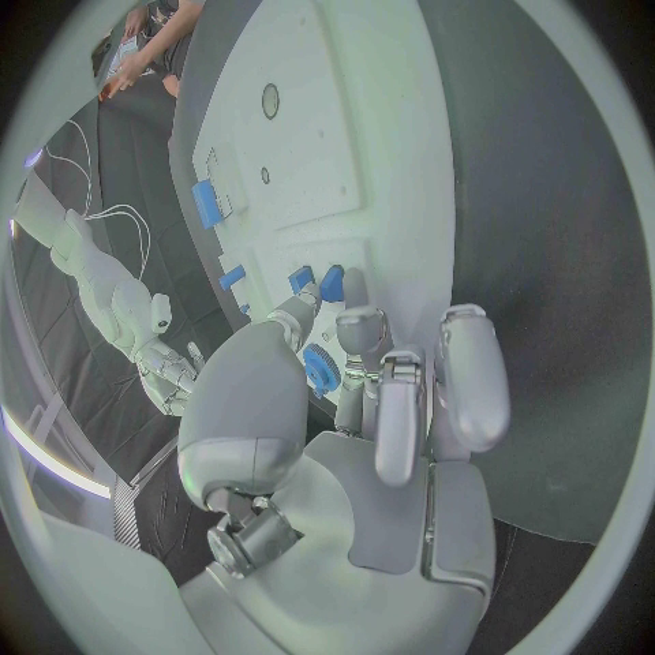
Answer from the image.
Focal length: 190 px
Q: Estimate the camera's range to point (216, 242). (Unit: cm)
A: 36.1
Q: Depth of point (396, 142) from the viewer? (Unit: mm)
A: 74
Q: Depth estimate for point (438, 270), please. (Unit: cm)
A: 9.3
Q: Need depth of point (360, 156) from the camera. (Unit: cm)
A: 8.8
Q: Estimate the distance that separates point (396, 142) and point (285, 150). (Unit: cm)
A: 8.4
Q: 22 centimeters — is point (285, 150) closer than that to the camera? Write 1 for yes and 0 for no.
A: 1
